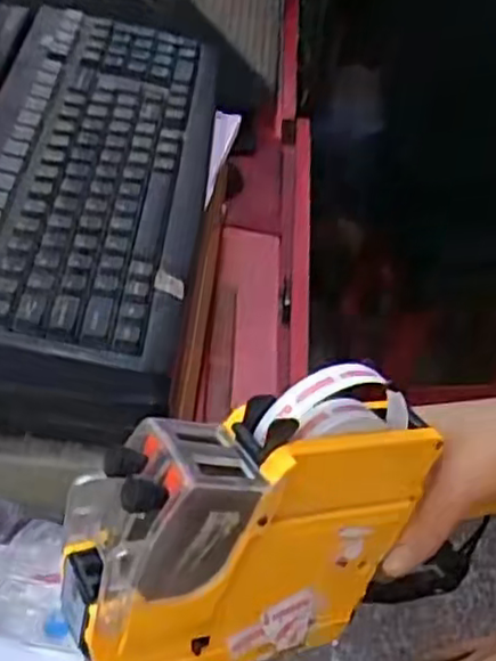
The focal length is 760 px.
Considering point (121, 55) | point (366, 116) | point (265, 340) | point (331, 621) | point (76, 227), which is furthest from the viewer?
point (366, 116)

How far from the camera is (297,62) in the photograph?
1757mm

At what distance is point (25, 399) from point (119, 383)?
0.060m

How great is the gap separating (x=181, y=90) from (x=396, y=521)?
0.418m

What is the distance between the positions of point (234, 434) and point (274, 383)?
62.3 centimetres

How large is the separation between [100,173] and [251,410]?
280 millimetres

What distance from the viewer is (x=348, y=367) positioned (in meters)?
0.331

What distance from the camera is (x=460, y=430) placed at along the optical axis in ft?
1.216

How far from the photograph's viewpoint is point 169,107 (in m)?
0.618

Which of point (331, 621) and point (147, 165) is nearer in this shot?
point (331, 621)

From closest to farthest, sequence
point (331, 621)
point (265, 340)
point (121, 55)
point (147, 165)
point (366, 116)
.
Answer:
point (331, 621)
point (147, 165)
point (121, 55)
point (265, 340)
point (366, 116)

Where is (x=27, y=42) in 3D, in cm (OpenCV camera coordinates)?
(-17.7, -22.9, 63.0)

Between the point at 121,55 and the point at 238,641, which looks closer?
the point at 238,641

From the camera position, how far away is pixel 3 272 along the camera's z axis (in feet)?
1.501

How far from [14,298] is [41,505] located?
0.157 m

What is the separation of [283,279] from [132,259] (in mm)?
394

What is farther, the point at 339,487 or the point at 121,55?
the point at 121,55

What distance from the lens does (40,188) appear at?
1.686ft

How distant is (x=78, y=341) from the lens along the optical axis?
0.441m

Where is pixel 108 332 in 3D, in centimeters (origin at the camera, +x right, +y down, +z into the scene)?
(-8.2, 0.1, 44.7)

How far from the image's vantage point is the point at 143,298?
18.79 inches

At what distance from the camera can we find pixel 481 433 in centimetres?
37.2

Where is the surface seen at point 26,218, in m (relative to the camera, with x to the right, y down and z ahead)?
(-0.142, -0.071, 0.493)
